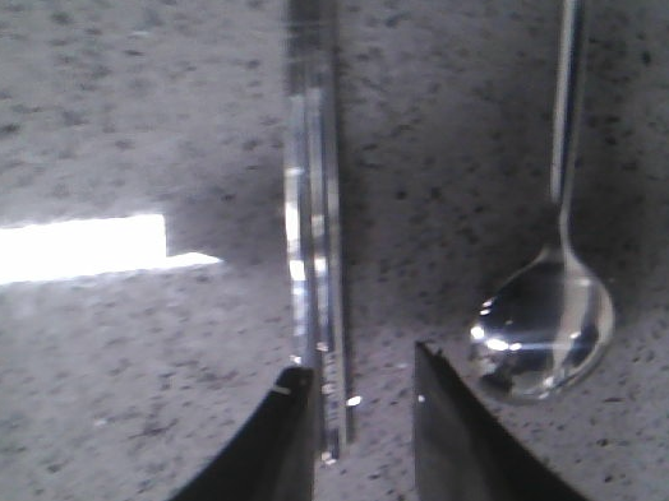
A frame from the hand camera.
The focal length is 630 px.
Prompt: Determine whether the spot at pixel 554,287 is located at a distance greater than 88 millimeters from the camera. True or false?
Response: true

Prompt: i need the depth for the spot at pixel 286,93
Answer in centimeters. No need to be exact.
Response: Approximately 15 centimeters.

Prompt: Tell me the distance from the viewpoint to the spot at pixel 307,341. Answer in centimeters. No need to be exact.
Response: The spot at pixel 307,341 sits about 17 centimeters away.

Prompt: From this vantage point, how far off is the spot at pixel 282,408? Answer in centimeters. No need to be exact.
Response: About 10 centimeters.

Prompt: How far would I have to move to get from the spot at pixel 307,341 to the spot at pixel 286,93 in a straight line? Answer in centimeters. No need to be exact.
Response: approx 6 centimeters

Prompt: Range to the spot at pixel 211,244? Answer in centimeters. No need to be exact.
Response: It's about 16 centimeters away.

